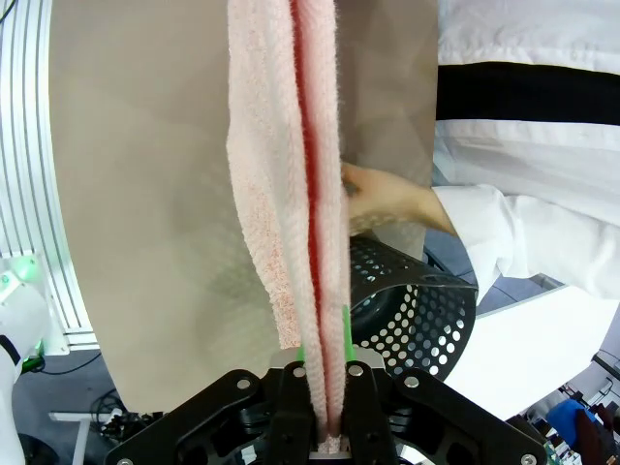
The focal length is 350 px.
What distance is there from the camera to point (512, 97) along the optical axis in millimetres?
384

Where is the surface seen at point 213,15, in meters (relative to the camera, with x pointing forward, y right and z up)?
(0.389, -0.131, 0.299)

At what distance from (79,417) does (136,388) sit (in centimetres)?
155.9

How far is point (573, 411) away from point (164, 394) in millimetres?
2542

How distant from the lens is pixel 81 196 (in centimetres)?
42.0

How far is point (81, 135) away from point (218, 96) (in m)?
0.200

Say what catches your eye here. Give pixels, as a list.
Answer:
- towel (292, 214)

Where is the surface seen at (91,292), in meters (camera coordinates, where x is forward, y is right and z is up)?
(0.470, -0.345, -0.084)

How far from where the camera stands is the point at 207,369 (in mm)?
581

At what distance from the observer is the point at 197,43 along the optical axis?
15.64 inches

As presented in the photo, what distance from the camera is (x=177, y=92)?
16.34 inches

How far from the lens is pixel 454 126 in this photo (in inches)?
19.61

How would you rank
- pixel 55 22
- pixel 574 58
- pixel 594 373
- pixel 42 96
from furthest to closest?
pixel 594 373 → pixel 42 96 → pixel 55 22 → pixel 574 58

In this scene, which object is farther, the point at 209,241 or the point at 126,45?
the point at 209,241

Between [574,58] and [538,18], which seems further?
[538,18]

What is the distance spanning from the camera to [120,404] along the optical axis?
1.558 meters

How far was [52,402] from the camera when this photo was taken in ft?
4.739

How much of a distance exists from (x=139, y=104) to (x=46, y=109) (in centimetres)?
25.1
